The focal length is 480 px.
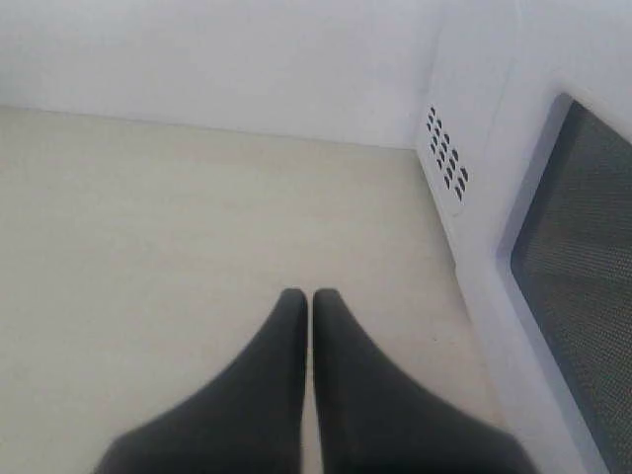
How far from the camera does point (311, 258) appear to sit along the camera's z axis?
45.0 centimetres

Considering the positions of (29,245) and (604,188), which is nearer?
(604,188)

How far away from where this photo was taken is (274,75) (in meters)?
0.613

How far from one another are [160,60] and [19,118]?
0.673 feet

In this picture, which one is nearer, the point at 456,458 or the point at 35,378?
the point at 456,458

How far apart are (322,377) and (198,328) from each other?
0.303m

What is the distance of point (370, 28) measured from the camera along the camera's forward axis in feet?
1.894

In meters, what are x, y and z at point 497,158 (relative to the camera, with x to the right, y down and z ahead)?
(0.141, -0.043, 0.375)

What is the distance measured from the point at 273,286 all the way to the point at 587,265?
23.5cm

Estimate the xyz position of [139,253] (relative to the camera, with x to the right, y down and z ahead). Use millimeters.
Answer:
(-154, 34, 432)

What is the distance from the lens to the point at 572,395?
0.267 m

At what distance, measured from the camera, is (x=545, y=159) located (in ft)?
1.028

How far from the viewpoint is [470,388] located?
0.343 metres

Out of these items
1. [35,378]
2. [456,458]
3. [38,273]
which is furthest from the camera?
[38,273]

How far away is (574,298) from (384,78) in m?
0.404

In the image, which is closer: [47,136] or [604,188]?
[604,188]

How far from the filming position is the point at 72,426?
11.41 inches

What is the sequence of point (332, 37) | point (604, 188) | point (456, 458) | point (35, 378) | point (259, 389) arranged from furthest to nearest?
1. point (332, 37)
2. point (35, 378)
3. point (604, 188)
4. point (259, 389)
5. point (456, 458)

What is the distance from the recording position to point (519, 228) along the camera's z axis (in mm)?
341

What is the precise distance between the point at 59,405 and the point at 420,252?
1.058ft

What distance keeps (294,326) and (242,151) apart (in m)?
0.549

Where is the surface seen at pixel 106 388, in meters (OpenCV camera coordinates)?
(-0.133, 0.111, 0.313)

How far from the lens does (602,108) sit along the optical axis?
252mm
